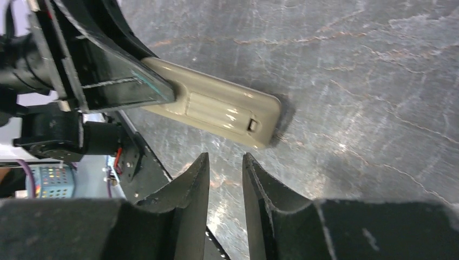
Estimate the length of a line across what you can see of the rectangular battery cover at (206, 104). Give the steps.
Actual size: about 4.7 cm
Edges: (199, 128), (215, 77)
Size in pixels = sqrt((215 - 199)^2 + (128 - 77)^2) = 53 px
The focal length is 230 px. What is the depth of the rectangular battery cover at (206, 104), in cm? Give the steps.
Distance from the camera = focal length * actual size / size in pixels = 230 * 4.7 / 53 = 20.4 cm
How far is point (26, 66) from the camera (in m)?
0.21
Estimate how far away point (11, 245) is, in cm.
3.1
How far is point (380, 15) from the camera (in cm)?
16.0
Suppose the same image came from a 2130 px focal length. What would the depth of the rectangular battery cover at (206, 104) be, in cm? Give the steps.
Distance from the camera = focal length * actual size / size in pixels = 2130 * 4.7 / 53 = 188.9 cm
